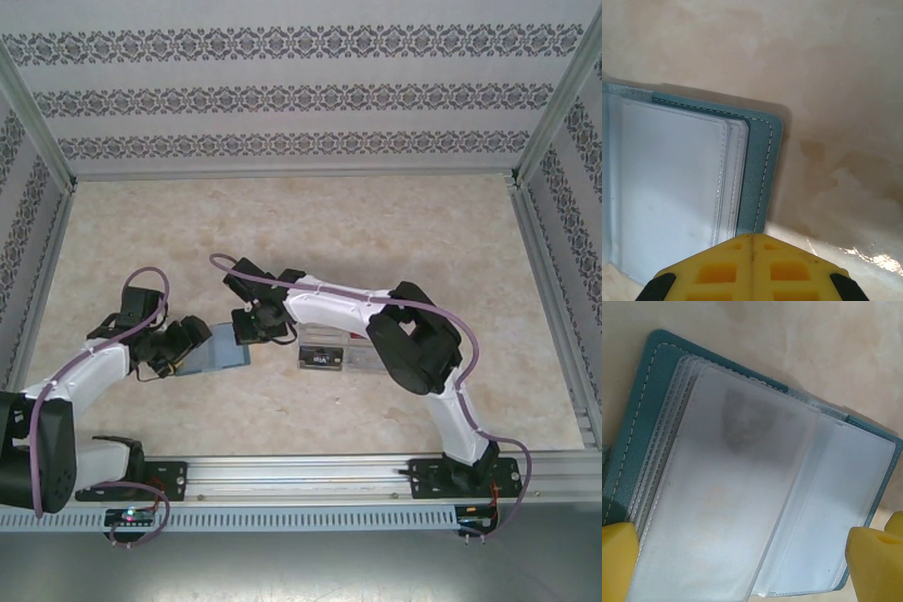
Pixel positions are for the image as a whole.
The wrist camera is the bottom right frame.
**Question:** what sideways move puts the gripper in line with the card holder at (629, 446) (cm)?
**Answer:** 3.8 cm to the left to line up with the card holder at (629, 446).

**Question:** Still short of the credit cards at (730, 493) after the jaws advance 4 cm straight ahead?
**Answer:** nope

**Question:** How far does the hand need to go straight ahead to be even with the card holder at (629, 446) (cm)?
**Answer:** Estimated 1.0 cm.

